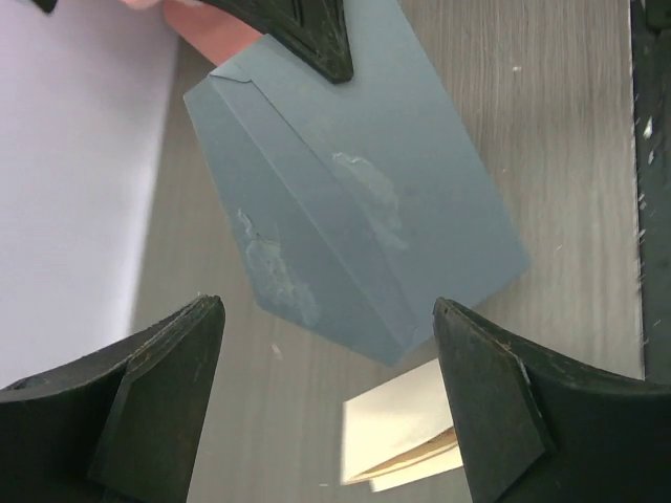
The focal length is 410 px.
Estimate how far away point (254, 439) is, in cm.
51.2
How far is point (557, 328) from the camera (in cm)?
35.7
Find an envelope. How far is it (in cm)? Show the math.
Pixel: (364, 206)
Endpoints: (270, 36), (425, 340)
Size in the image = √((425 − 270)² + (340 − 36)²) = 341 px
Physical size ≈ 20.0 cm
Depth = focal length × physical size ÷ size in the image = 410 × 20.0 ÷ 341 = 24.0 cm
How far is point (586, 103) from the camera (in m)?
0.378
